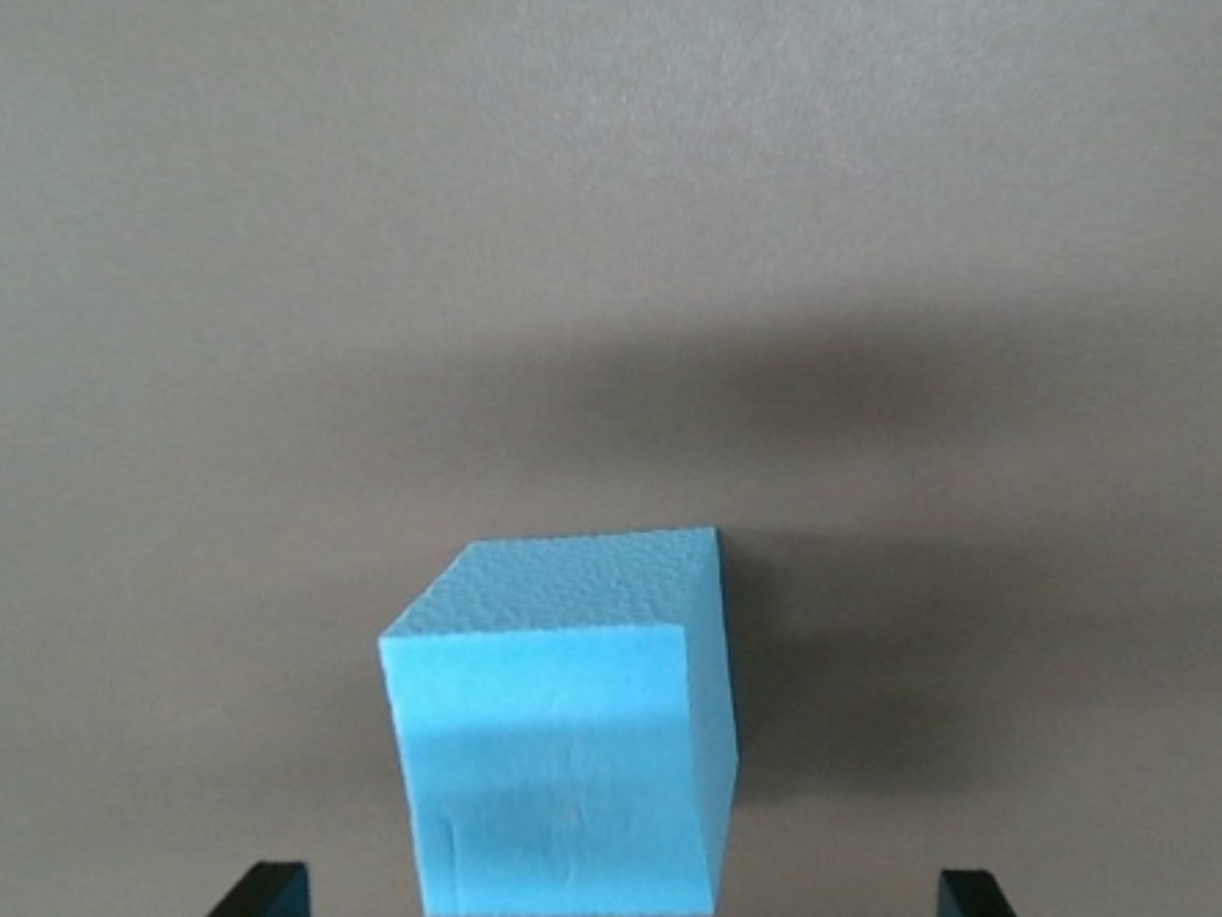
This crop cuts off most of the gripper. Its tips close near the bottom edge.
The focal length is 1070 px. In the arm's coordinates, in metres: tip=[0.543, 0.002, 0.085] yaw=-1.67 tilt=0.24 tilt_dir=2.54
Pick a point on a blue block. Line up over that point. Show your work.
Blue block: pixel (556, 668)
Where the gripper would land: (653, 793)
Gap right in the picture ≈ -0.016 m
Gap up in the picture ≈ 0.023 m
Picture right, in the arm's axes = (cos(yaw), sin(yaw)) = (cos(-1.67), sin(-1.67)) = (-0.099, -0.995)
Picture up, in the arm's axes = (-sin(yaw), cos(yaw)) = (0.995, -0.099)
Move = gap right × picture right + gap up × picture up = -0.016 × (-0.099, -0.995) + 0.023 × (0.995, -0.099) = (0.024, 0.014) m
Goal = tip + move = (0.543, 0.002) + (0.024, 0.014) = (0.567, 0.016) m
Distance to move = √(0.024² + 0.014²) = 0.028 m
Already lined up (within 0.02 m)? 0.028 ≥ 0.02, so no
